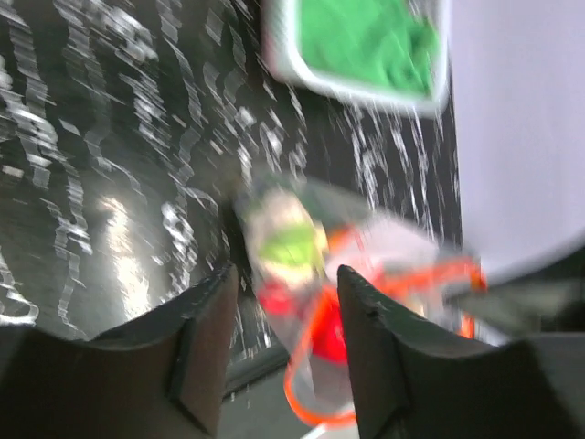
If I'm looking through this camera, how far away is point [295, 260] in cm? No need to be exact. Answer: 36 cm
At what distance from the camera does point [462, 18] appear in cm? No need to be exact. Answer: 68 cm
Can you tell how far point [142, 204] is from the camera in cm? No need to be exact. Answer: 36 cm
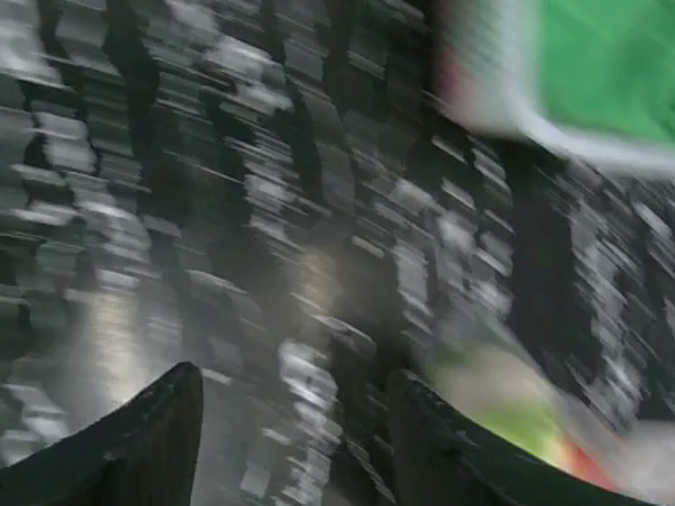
If I'm looking through this camera, how far away is point [221, 406] in cm? No need to be exact. Answer: 36 cm
At what distance from the camera does point [553, 480] appear in cm? No need to be exact. Answer: 8 cm
Can you tell how far point [105, 436] is from the camera in cm? No need to be exact. Answer: 9 cm
